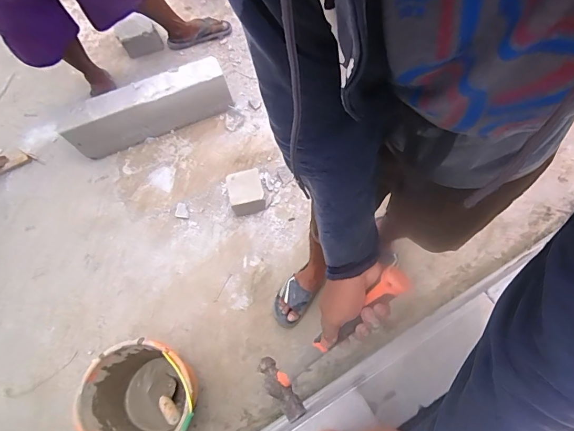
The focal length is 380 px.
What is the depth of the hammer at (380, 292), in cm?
55.6
